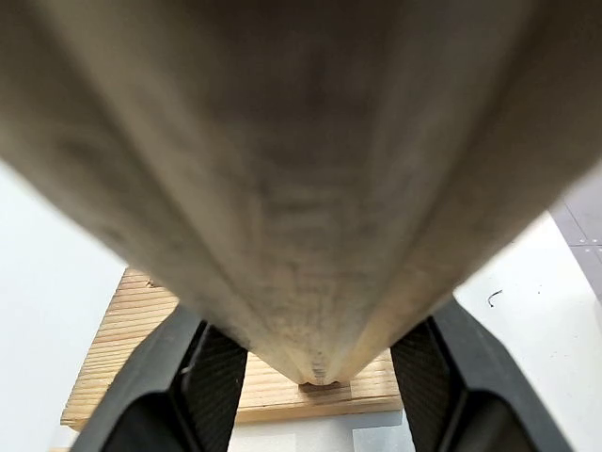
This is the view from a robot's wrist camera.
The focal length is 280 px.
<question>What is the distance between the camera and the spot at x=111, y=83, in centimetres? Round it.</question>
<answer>4</answer>
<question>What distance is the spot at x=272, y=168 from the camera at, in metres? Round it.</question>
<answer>0.04</answer>
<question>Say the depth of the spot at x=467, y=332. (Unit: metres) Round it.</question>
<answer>0.06</answer>
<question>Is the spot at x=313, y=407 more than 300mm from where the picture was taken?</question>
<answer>No</answer>
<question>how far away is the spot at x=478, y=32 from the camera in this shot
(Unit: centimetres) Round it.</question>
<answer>3</answer>
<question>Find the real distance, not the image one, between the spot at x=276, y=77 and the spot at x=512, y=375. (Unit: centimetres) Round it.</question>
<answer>6</answer>
